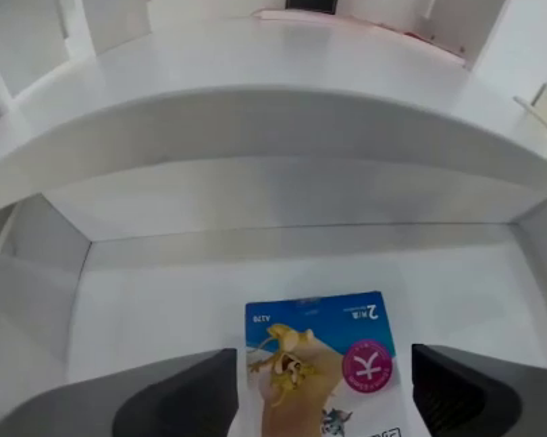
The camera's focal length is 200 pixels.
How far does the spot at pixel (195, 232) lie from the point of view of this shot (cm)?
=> ~17.0 centimetres.
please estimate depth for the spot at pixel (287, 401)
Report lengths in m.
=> ~0.081 metres.
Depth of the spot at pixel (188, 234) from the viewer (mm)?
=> ~170 millimetres.
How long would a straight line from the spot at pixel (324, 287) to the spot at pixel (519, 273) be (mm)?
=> ~245 millimetres.
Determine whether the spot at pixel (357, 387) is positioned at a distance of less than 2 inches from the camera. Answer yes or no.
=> No.
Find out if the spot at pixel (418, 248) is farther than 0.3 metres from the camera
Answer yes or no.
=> No.
